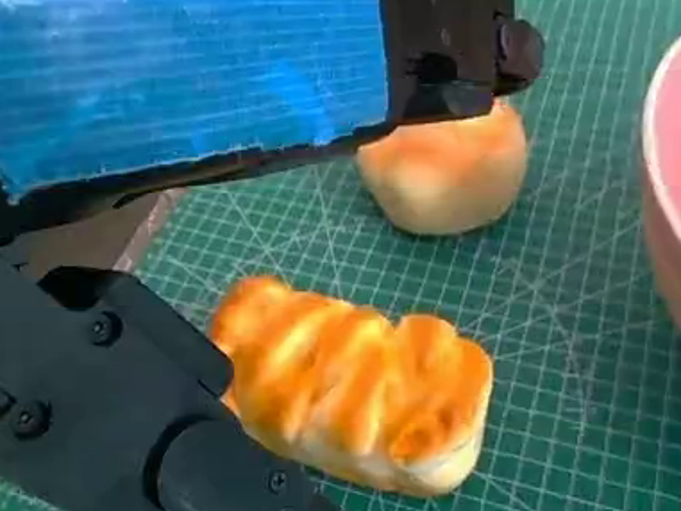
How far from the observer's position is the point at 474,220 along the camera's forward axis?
12.34 inches

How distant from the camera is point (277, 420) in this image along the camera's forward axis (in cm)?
24.6

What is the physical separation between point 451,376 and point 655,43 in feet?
0.856

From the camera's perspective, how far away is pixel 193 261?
0.337 meters

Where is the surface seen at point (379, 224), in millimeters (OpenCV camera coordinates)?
(19, -15, 334)

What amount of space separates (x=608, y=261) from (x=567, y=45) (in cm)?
15.6

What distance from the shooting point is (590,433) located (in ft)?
0.848

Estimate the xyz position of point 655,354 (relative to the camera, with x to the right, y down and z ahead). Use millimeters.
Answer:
(127, 40, 273)

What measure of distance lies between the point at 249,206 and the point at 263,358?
0.120 metres

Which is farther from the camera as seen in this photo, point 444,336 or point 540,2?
point 540,2

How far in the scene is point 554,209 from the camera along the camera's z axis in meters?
0.325

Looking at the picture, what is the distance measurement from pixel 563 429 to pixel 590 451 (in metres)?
0.012

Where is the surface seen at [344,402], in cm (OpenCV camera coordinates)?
(0.2, 5.0, 24.0)

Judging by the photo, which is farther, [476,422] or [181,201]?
[181,201]

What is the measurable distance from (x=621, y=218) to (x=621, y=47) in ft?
0.424

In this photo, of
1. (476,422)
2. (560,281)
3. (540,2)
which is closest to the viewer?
(476,422)

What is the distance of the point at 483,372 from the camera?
0.241m

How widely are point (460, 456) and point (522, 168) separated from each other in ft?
0.470

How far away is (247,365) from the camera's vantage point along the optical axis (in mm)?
253

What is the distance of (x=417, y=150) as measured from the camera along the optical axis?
11.85 inches

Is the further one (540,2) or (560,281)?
(540,2)

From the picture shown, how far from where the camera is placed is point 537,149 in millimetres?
350

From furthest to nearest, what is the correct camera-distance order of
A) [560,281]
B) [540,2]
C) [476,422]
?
[540,2], [560,281], [476,422]
